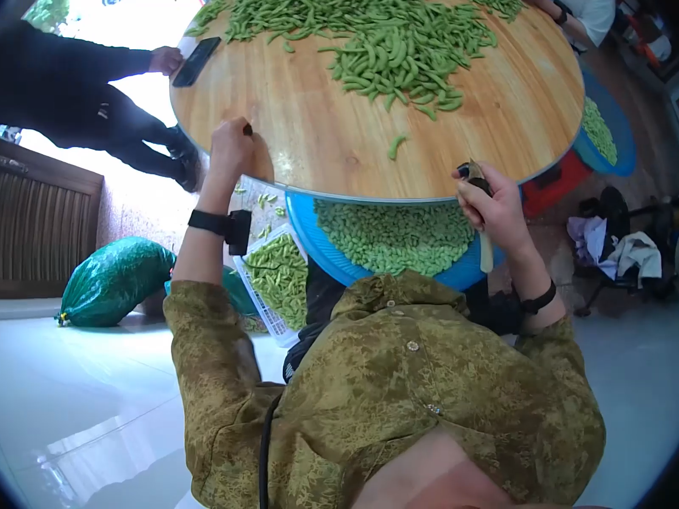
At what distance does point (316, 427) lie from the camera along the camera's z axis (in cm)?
16.1

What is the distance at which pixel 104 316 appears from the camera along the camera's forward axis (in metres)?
0.848

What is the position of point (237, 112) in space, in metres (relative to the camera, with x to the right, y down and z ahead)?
(-0.193, -0.270, 0.415)

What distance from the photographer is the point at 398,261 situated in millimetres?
488

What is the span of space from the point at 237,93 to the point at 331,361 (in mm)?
499

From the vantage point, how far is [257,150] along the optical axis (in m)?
0.397

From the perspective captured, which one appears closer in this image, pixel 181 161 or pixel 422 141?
pixel 422 141

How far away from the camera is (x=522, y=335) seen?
32.8 cm

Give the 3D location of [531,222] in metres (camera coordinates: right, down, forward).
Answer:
(1.007, -0.157, 1.083)

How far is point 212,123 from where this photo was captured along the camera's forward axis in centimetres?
43.3

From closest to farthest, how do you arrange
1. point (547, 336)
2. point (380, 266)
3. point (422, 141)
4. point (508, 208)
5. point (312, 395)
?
point (312, 395)
point (508, 208)
point (547, 336)
point (422, 141)
point (380, 266)

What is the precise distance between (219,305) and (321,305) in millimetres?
231

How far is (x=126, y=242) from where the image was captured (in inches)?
42.14

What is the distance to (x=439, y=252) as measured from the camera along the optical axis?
479mm

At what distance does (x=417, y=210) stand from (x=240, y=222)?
0.353 metres

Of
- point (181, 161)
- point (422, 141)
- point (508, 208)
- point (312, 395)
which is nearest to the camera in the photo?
point (312, 395)

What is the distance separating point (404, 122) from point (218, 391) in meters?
0.446

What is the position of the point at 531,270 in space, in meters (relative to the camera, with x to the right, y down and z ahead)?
(0.250, 0.023, 0.271)

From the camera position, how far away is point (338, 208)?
489 mm

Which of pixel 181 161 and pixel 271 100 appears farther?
pixel 181 161

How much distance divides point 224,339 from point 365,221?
330 mm

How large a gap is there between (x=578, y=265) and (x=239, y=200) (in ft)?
5.915

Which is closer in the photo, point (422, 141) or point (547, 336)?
point (547, 336)
